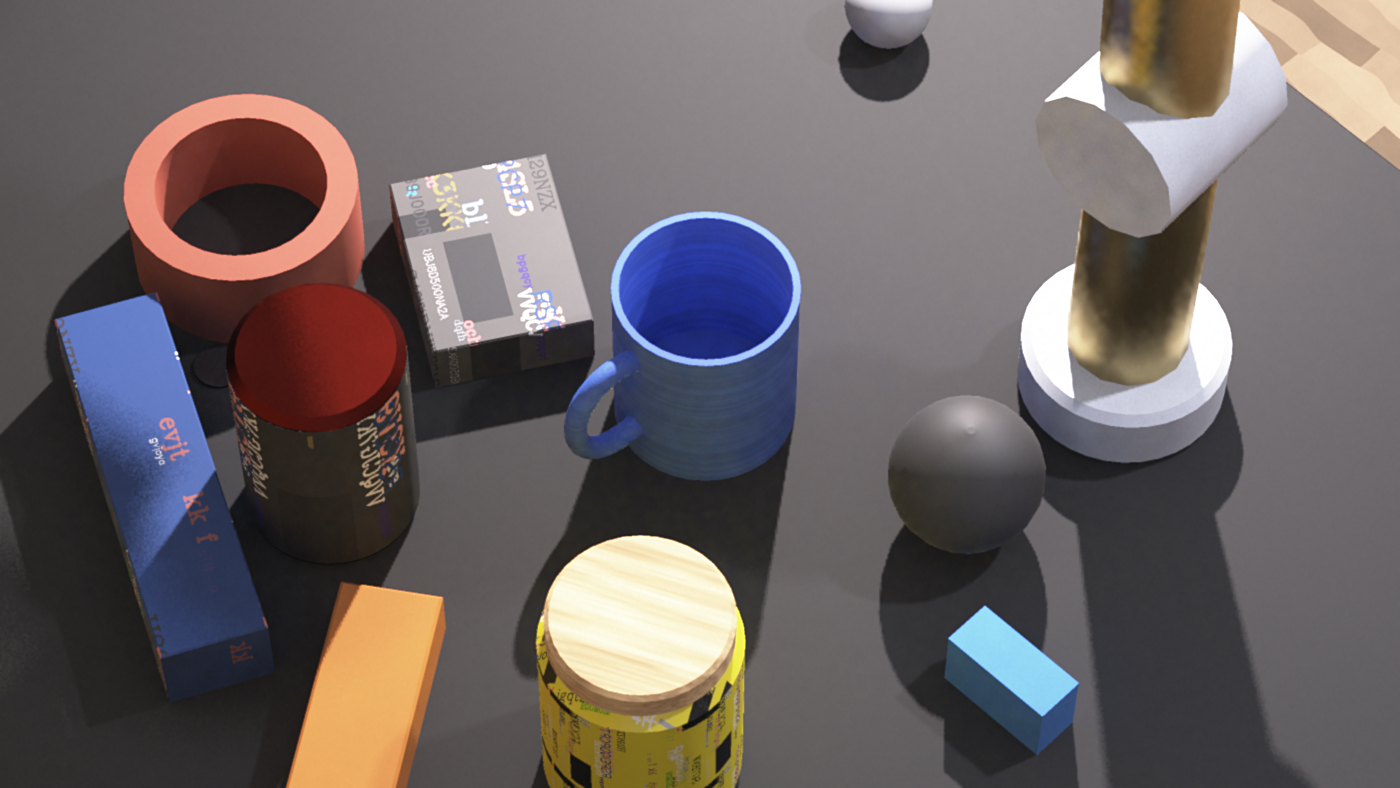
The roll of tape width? Roughly 0.10 meters
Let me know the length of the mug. Roughly 0.12 meters
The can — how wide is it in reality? Roughly 0.07 meters
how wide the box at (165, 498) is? Roughly 0.05 meters
